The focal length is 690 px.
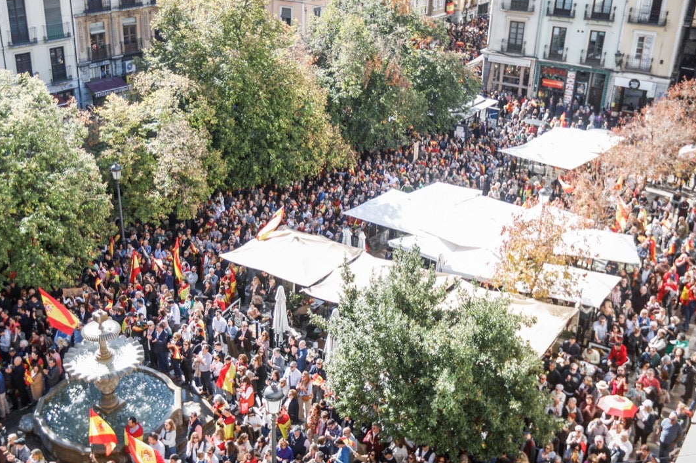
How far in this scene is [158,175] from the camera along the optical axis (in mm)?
20966

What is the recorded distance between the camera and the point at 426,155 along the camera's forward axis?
3098cm

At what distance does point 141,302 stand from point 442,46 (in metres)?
23.3

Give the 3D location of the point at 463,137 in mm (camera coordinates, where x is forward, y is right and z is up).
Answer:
(34157, 5597, 4600)

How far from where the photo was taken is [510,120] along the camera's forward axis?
38.4m

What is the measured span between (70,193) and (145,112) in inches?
194

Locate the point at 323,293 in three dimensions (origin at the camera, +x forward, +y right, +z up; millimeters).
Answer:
(18059, -665, -1626)

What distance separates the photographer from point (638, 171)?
27053 millimetres

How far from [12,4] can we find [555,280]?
29.3 m

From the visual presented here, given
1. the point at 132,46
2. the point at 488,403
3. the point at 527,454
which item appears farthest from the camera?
the point at 132,46

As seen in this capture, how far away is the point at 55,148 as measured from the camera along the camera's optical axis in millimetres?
18636

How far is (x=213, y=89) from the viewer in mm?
23981

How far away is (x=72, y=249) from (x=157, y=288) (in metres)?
2.60

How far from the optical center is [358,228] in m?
24.0

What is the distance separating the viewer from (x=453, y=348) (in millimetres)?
12007

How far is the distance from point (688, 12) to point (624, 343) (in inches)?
1135

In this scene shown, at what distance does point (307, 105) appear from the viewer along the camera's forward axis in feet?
84.2

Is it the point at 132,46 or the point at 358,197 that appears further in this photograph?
the point at 132,46

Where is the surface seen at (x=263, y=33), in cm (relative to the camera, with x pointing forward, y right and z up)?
(2515, -314, 738)

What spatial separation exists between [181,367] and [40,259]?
187 inches

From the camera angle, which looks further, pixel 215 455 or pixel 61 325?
pixel 61 325

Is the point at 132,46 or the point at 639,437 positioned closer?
the point at 639,437

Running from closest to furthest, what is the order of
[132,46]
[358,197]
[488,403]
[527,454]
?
[488,403] < [527,454] < [358,197] < [132,46]
